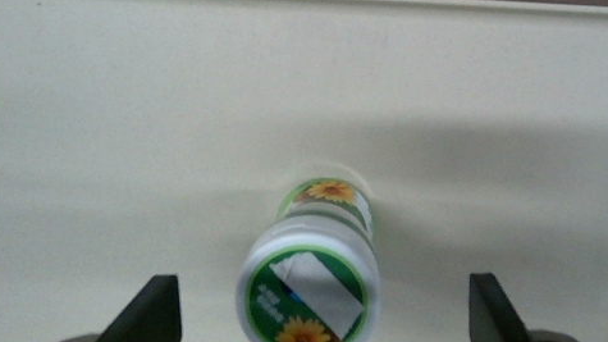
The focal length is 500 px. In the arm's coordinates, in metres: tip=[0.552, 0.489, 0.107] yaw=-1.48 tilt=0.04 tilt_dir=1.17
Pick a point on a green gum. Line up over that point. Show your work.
Green gum: pixel (309, 293)
Going straight down, the gripper lands at: (333, 248)
Offset right in the picture ≈ -0.010 m
Offset up in the picture ≈ -0.017 m
Picture right, in the arm's axes = (cos(yaw), sin(yaw)) = (cos(-1.48), sin(-1.48)) = (0.091, -0.996)
Picture up, in the arm's axes = (-sin(yaw), cos(yaw)) = (0.996, 0.091)
Move = offset right × picture right + offset up × picture up = -0.010 × (0.091, -0.996) + (-0.017) × (0.996, 0.091) = (-0.018, 0.008) m
New position = tip + move = (0.552, 0.489) + (-0.018, 0.008) = (0.534, 0.497) m
Distance to move = √((-0.018)² + 0.008²) = 0.01970 m
Lined up to begin with (within 0.02 m)? 0.01970 < 0.02, so yes
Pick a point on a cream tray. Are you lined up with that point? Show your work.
Cream tray: pixel (135, 82)
Going straight down, the gripper lands at: (333, 248)
Offset right in the picture ≈ -0.110 m
Offset up in the picture ≈ 0.057 m
Picture right, in the arm's axes = (cos(yaw), sin(yaw)) = (cos(-1.48), sin(-1.48)) = (0.091, -0.996)
Picture up, in the arm's axes = (-sin(yaw), cos(yaw)) = (0.996, 0.091)
Move = offset right × picture right + offset up × picture up = -0.110 × (0.091, -0.996) + 0.057 × (0.996, 0.091) = (0.047, 0.115) m
New position = tip + move = (0.552, 0.489) + (0.047, 0.115) = (0.599, 0.604) m
Distance to move = √(0.047² + 0.115²) = 0.124 m
Lined up (within 0.02 m)? 0.124 ≥ 0.02, so no
